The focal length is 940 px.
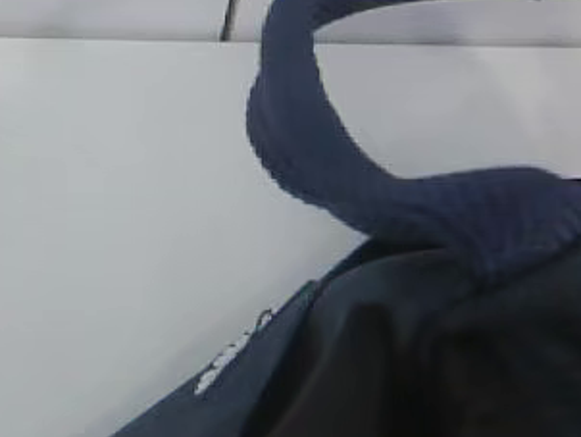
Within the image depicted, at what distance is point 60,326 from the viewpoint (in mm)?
326

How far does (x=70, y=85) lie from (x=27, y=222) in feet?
0.20

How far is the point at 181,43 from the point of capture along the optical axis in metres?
0.40

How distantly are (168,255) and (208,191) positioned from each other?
1.21 inches

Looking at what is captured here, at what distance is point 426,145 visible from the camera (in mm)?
403

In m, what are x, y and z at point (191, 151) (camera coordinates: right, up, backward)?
(-0.038, 0.026, -0.370)

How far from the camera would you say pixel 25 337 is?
0.32 metres

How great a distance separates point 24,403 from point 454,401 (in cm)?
24.2

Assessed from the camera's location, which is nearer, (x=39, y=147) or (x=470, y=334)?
(x=470, y=334)

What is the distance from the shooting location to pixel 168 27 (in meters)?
0.40

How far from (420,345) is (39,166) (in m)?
0.27

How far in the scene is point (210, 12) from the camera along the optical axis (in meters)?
0.41

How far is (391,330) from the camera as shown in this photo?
109mm

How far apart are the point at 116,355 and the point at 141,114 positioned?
0.10m

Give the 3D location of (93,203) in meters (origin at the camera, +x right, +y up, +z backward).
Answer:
(-0.070, 0.006, -0.350)

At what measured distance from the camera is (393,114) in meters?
0.41

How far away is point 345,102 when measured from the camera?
404mm

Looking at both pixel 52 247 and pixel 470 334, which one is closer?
pixel 470 334

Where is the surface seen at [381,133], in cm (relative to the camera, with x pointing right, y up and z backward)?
(3.9, 3.6, -40.0)
